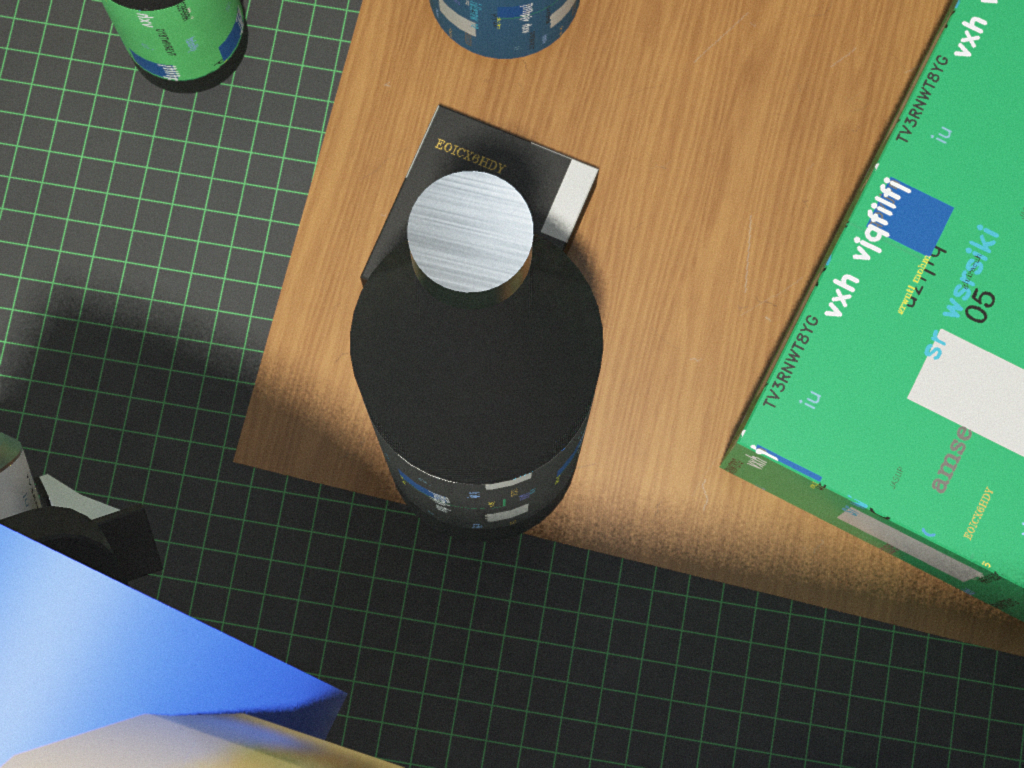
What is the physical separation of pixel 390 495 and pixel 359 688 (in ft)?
0.250

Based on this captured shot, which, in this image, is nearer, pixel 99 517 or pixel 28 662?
pixel 28 662

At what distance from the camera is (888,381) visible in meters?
0.681

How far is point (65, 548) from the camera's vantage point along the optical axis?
0.447m

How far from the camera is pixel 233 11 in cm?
73.0

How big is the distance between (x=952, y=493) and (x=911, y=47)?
0.205 m

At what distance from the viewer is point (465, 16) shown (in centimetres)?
72.8

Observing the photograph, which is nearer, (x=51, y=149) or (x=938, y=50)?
(x=938, y=50)

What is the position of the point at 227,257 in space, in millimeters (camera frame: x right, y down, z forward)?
(-116, -51, 750)

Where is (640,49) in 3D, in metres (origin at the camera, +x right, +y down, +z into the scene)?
(0.054, -0.139, 0.768)

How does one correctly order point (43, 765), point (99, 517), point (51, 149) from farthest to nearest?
point (51, 149) → point (99, 517) → point (43, 765)

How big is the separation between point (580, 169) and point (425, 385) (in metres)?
0.238

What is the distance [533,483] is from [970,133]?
230 mm

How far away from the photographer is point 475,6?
28.09 inches

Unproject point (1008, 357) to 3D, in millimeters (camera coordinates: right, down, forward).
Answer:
(184, -10, 683)

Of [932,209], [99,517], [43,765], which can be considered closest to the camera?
[43,765]

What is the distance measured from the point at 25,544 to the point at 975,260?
0.479 metres

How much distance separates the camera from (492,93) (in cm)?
76.4

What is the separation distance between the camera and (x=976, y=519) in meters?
0.670

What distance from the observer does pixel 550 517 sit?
28.66 inches

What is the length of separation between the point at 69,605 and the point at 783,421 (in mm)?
426

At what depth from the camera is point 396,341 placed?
0.517m
